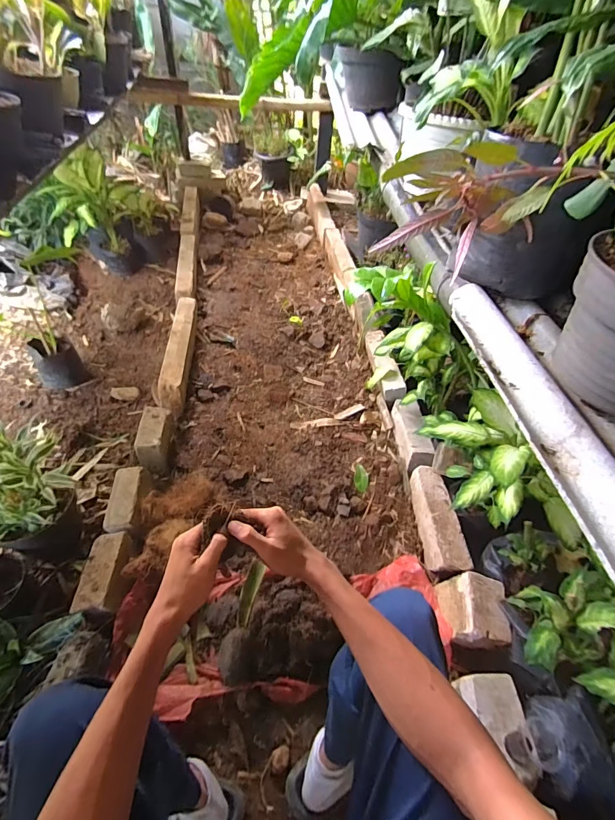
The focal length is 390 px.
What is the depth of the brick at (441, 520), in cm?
110.7
